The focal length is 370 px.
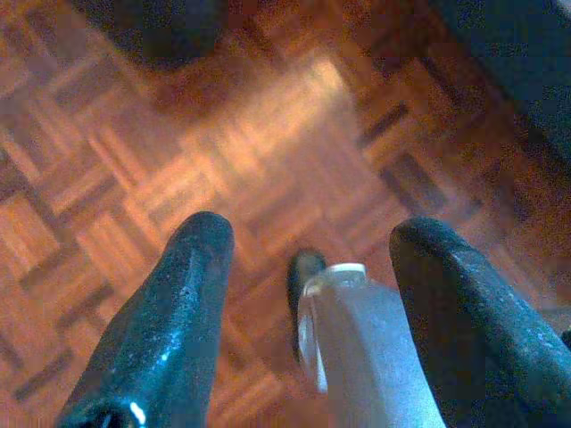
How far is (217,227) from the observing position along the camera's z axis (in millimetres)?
91

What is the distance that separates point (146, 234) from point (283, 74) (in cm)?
38.1

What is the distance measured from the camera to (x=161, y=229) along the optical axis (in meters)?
0.643

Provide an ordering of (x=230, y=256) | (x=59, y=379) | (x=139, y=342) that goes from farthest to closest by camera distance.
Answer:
(x=59, y=379) > (x=230, y=256) > (x=139, y=342)

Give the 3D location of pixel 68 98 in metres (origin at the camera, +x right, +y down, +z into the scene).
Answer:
(-0.396, -0.210, 0.651)

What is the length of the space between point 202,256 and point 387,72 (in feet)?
2.229

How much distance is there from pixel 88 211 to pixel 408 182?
578 millimetres

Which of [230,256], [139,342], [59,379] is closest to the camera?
[139,342]

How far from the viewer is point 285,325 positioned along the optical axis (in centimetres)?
63.7

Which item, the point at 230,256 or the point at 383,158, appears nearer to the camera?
the point at 230,256

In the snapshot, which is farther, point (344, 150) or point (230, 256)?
point (344, 150)

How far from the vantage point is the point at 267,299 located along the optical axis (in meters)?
0.639

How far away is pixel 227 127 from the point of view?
651 mm

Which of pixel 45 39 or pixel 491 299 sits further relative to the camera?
pixel 45 39

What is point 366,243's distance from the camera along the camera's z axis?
650mm

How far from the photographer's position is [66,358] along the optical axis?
2.058 ft

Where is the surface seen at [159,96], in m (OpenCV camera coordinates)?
(-0.231, -0.213, 0.653)

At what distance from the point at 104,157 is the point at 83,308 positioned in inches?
10.71

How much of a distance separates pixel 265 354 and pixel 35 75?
0.655 metres

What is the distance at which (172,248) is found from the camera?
0.077 meters

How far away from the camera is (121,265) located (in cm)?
63.8

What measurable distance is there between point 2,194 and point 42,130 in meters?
0.134

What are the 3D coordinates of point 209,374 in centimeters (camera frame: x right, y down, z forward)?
(-1.5, 3.1, 7.0)
